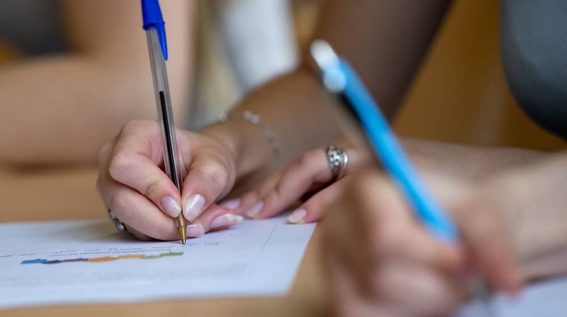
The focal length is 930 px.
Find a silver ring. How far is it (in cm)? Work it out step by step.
Location: (337, 161)
Endpoints: (335, 146), (339, 179)
Size in pixels = sqrt((339 - 335)^2 + (179 - 146)^2) = 33 px
Physical size ≈ 1.8 cm
Distance = focal length * physical size / size in pixels = 930 * 1.8 / 33 = 50.7 cm
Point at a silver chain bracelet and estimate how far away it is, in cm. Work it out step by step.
Location: (258, 124)
Endpoints: (223, 112), (279, 147)
Size in pixels = sqrt((279 - 223)^2 + (147 - 112)^2) = 66 px
Physical size ≈ 4.2 cm
Distance = focal length * physical size / size in pixels = 930 * 4.2 / 66 = 59.2 cm
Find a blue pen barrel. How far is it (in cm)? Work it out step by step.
Location: (396, 156)
Endpoints: (338, 64), (448, 243)
Size in pixels = sqrt((448 - 338)^2 + (243 - 64)^2) = 210 px
Physical size ≈ 6.9 cm
Distance = focal length * physical size / size in pixels = 930 * 6.9 / 210 = 30.6 cm
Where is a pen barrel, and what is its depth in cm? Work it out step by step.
Location: (164, 108)
Endpoints: (151, 28), (180, 191)
Size in pixels = sqrt((180 - 151)^2 + (191 - 28)^2) = 166 px
Physical size ≈ 8.3 cm
Distance = focal length * physical size / size in pixels = 930 * 8.3 / 166 = 46.5 cm
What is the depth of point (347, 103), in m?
0.303
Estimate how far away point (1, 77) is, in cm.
77.7
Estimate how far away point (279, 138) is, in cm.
60.1
